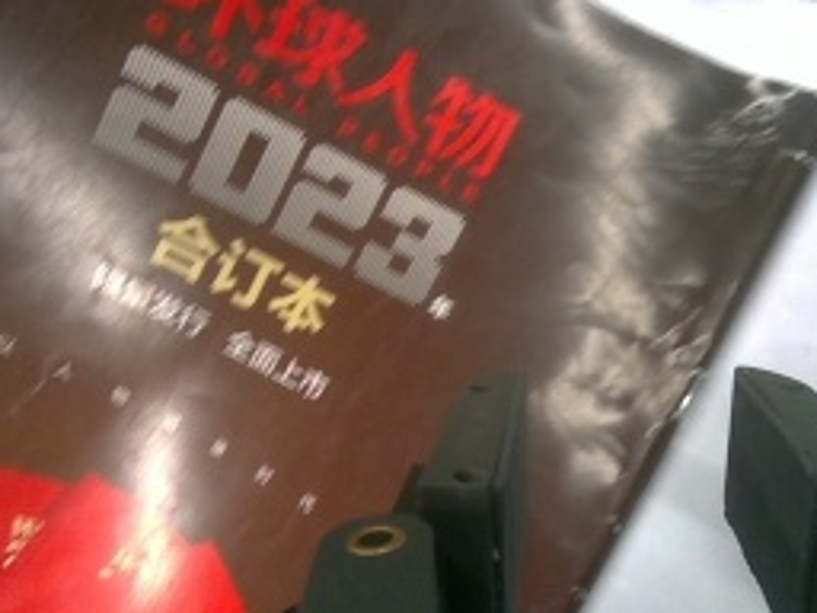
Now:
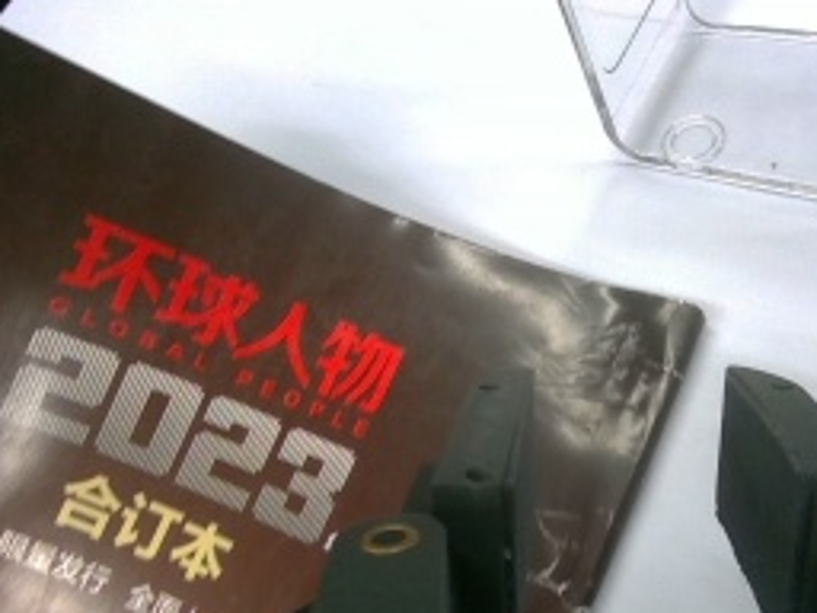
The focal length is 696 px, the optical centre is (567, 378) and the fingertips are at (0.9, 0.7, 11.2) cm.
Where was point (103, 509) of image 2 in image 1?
[200, 252]
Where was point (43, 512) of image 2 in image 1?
[138, 249]
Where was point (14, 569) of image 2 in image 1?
[111, 305]
